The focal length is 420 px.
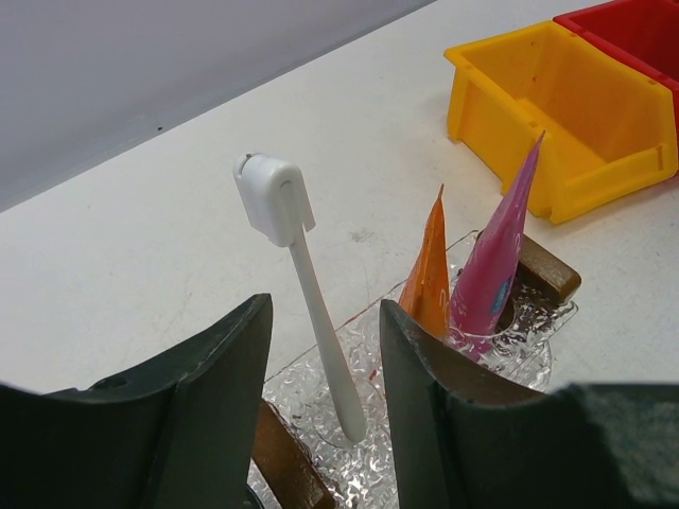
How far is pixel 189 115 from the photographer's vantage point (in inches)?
19.54

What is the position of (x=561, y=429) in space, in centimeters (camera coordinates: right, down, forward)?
(1.8, 1.4, 3.4)

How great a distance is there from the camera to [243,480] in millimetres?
112

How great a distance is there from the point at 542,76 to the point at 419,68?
0.145 metres

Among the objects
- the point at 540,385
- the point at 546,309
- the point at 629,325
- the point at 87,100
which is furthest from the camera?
the point at 87,100

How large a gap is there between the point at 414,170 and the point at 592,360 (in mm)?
219

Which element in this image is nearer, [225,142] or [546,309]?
[546,309]

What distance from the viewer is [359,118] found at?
45.2cm

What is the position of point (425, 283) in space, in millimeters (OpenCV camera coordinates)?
(31, 9, 148)

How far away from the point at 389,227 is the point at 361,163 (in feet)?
0.282

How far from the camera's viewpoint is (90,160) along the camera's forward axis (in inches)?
17.38

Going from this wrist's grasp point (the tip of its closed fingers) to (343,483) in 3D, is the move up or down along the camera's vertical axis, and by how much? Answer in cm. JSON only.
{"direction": "down", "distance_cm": 8.8}

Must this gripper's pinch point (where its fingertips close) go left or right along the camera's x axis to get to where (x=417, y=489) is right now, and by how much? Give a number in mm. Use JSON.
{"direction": "right", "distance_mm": 20}

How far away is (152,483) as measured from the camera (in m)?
0.064

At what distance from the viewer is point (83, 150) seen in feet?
1.498

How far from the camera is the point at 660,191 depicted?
36.1cm

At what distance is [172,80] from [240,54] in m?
0.090

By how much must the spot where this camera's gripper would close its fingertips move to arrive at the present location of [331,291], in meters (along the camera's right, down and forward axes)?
(0.001, 0.008, 0.178)

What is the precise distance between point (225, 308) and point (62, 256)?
0.552ft

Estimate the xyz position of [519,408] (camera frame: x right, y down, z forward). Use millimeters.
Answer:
(18, 15, 40)

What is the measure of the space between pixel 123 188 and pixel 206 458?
396 millimetres

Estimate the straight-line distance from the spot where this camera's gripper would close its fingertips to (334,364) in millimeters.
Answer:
54

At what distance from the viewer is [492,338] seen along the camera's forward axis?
228mm

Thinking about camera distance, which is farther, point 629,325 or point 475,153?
point 475,153

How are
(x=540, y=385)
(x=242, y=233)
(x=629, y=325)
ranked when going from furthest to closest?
(x=242, y=233), (x=629, y=325), (x=540, y=385)

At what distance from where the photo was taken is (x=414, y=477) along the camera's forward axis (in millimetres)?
80

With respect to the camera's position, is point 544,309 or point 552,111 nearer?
point 544,309
